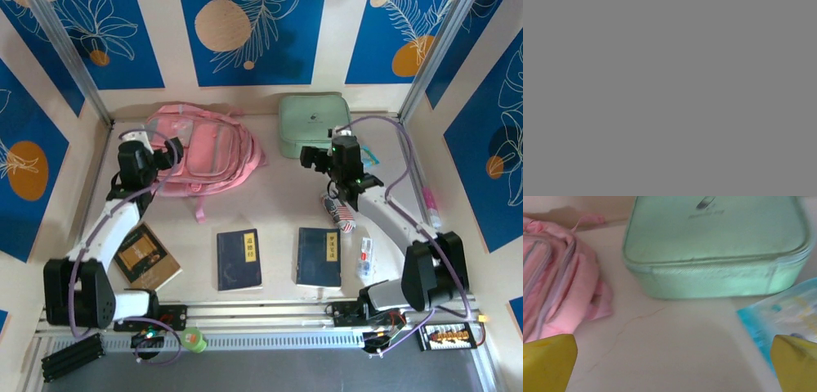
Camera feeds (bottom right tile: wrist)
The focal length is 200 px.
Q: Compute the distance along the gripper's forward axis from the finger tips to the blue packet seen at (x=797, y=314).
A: roughly 14.1 centimeters
